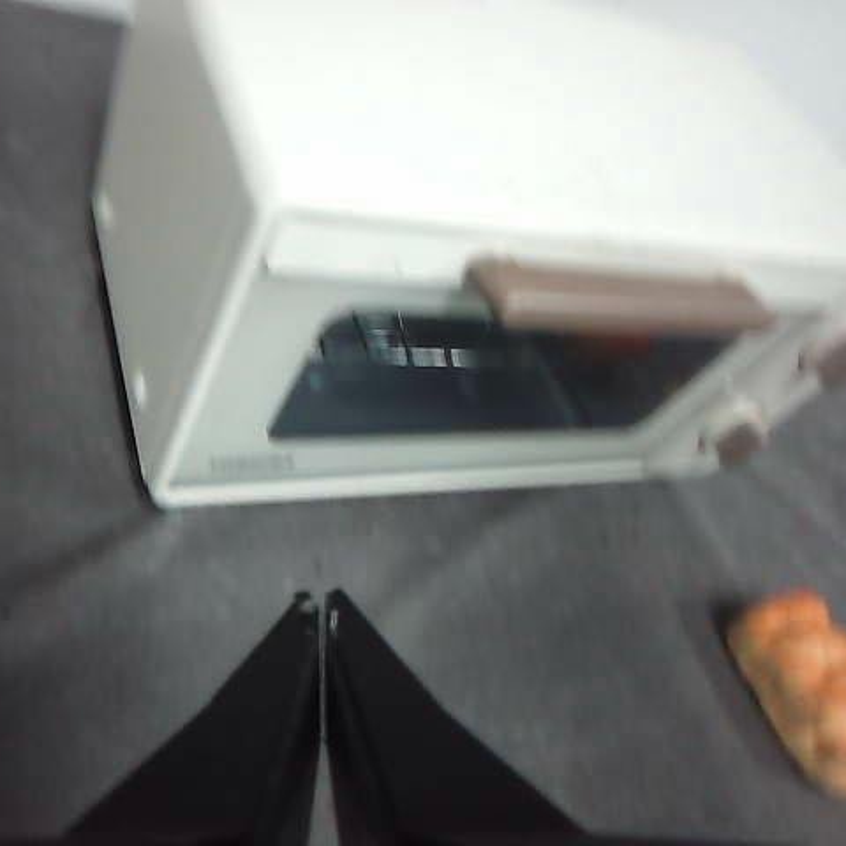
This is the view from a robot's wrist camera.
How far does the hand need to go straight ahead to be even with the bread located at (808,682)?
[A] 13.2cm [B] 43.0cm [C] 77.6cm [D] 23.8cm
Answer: D
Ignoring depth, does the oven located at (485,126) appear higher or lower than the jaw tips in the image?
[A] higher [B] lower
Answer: A
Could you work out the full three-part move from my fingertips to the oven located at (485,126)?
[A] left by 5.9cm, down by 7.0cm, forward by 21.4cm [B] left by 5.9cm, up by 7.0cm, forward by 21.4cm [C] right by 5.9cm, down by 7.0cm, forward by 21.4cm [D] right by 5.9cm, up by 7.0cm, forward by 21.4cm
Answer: D
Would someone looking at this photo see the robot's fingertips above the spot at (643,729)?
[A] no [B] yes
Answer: B
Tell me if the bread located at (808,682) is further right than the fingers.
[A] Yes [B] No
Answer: A
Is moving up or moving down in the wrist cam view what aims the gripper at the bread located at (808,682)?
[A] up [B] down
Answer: B
